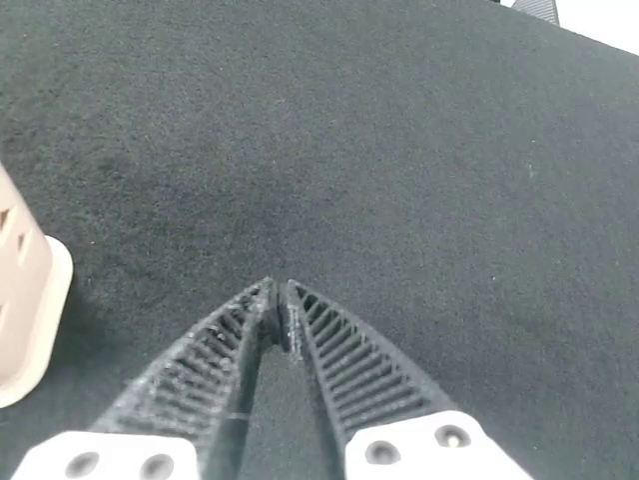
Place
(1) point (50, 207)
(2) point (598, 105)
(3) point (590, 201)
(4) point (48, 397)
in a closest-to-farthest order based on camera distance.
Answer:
(4) point (48, 397), (1) point (50, 207), (3) point (590, 201), (2) point (598, 105)

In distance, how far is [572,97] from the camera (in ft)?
1.09

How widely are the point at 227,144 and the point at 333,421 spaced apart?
18.6cm

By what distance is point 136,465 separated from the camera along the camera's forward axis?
72 millimetres

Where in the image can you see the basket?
(25, 300)

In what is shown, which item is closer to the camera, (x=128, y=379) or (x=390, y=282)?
(x=128, y=379)

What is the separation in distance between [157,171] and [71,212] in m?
0.04

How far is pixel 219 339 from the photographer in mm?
107

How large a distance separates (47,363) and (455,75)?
11.43 inches

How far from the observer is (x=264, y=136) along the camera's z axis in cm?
25.3

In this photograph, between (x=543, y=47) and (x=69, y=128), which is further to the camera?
(x=543, y=47)

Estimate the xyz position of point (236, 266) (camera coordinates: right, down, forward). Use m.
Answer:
(-0.037, 0.016, 0.215)

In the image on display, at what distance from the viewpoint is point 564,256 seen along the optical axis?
0.27 m

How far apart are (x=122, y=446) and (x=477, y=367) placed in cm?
18.6

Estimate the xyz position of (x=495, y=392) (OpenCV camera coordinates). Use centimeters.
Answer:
(8.7, 7.6, 21.8)

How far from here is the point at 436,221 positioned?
255 millimetres

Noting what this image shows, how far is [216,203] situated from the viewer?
227 mm

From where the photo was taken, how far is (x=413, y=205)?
0.839ft
